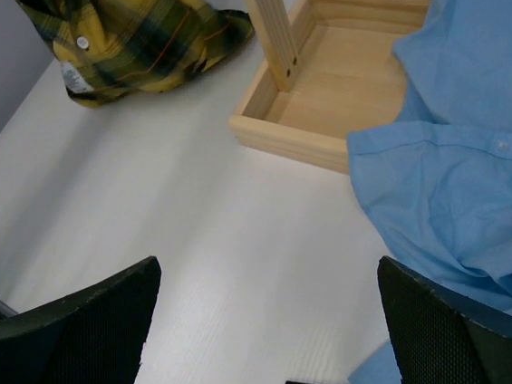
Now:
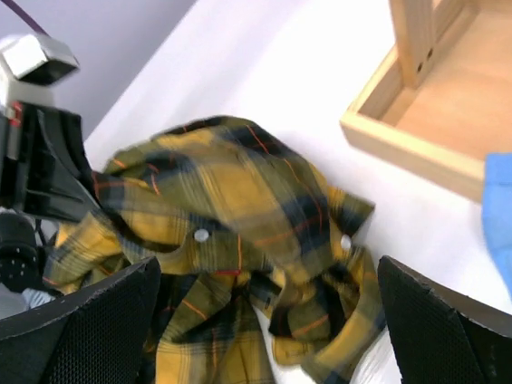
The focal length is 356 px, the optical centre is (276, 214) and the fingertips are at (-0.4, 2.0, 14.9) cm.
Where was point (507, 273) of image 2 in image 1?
[378, 225]
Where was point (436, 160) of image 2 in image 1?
[312, 145]
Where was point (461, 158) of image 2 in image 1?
[330, 140]
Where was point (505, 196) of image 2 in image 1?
[364, 163]
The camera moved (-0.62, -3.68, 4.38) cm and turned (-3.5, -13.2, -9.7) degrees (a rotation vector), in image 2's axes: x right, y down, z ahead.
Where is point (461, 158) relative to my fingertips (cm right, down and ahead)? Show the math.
Match in image 1: (330, 140)
Lens distortion: small
Without the rotation = (330, 140) rotated by (3.5, 13.2, 9.7) degrees = (435, 129)
Disparity in y = 129 - 158 = -29 px
Pixels from centre = 129 - 214 = -85 px
Depth = (focal length * move down - pixels from centre * move ahead) / disparity = (356 * (-3.68) - (-85) * 4.38) / (-29) = (-1310.08 - (-372.3)) / (-29) = -937.78 / (-29) = 32.3 cm
Right of the camera ≈ 17.0 cm
Down from the camera ≈ -5.1 cm
Offset = (right, down, depth) - fingertips = (17.0, -5.1, 32.3) - (-0.4, 2.0, 14.9) = (17.4, -7.1, 17.4) cm
Between the fingers? no
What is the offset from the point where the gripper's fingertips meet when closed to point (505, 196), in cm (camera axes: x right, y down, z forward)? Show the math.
Match in image 1: (364, 163)
Lens distortion: small
Without the rotation = (364, 163) rotated by (3.5, 13.2, 9.7) degrees = (470, 159)
Disparity in y = 159 - 196 = -37 px
Pixels from centre = 159 - 214 = -55 px
Depth = (focal length * move down - pixels from centre * move ahead) / disparity = (356 * (-3.68) - (-55) * 4.38) / (-37) = (-1310.08 - (-240.9)) / (-37) = -1069.18 / (-37) = 28.9 cm
Right of the camera ≈ 18.8 cm
Down from the camera ≈ -1.5 cm
Offset = (right, down, depth) - fingertips = (18.8, -1.5, 28.9) - (-0.4, 2.0, 14.9) = (19.2, -3.5, 14.0) cm
Between the fingers? no
